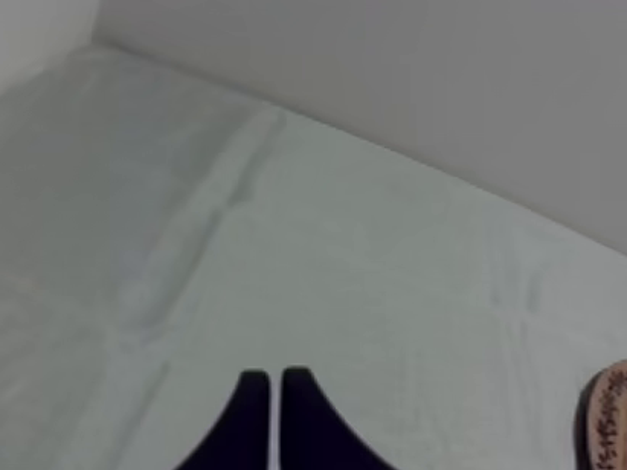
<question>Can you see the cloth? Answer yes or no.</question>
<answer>Yes.</answer>
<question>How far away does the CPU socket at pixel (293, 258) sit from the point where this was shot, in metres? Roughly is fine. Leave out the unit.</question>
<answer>No CPU socket visible.</answer>
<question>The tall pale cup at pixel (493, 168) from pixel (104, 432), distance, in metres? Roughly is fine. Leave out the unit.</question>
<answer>Tall pale cup not found.</answer>
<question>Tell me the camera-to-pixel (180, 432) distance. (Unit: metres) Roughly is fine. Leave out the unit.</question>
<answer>0.31</answer>
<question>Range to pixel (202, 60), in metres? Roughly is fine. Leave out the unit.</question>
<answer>0.66</answer>
